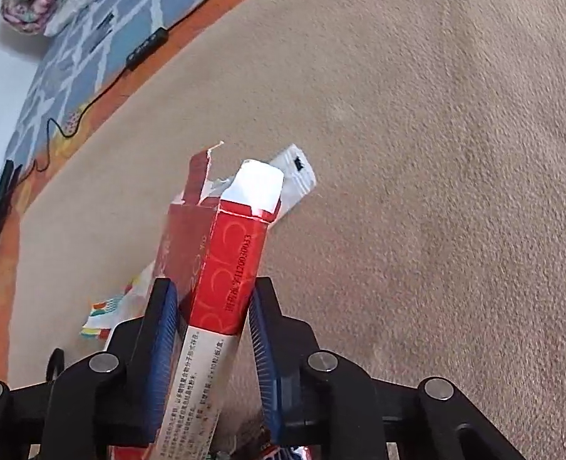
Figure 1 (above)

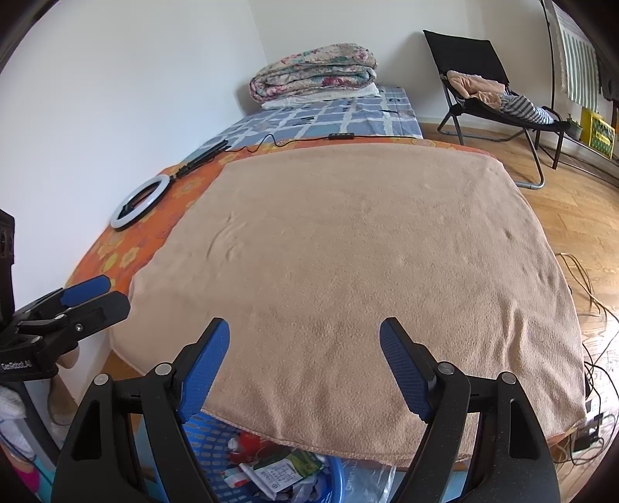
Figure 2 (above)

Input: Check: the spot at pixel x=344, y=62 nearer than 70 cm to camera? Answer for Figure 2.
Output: No
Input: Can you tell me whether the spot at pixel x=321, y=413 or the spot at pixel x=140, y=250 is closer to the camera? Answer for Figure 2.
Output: The closer one is the spot at pixel x=321, y=413.
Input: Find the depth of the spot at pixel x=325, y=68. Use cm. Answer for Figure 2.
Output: 97.4 cm, roughly.
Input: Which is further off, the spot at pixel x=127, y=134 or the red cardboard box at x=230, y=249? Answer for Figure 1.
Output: The spot at pixel x=127, y=134 sits farther back.
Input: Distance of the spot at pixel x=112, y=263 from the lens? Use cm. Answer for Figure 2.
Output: The camera is 44.4 cm from the spot at pixel x=112, y=263.
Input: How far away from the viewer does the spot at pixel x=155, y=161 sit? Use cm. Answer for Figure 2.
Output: That's 80.2 cm.
